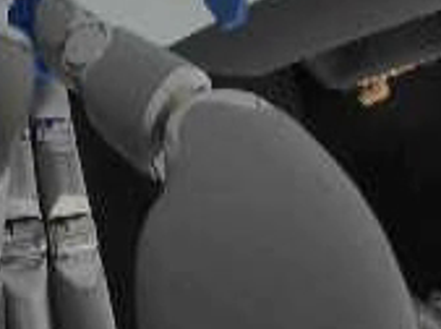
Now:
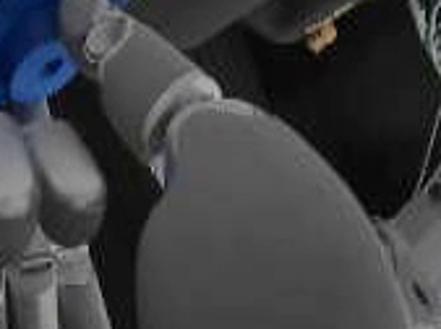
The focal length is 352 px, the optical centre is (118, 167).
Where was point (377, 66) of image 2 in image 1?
[424, 134]
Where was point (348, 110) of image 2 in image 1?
[388, 172]
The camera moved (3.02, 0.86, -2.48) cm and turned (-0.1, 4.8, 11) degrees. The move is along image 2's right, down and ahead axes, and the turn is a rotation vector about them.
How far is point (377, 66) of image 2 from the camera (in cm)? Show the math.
In image 1: (424, 134)
Lens distortion: too large to triangulate
Estimated depth ≈ 214.6 cm
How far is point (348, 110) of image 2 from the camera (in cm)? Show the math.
In image 1: (388, 172)
Lens distortion: too large to triangulate
Estimated depth ≈ 236.1 cm
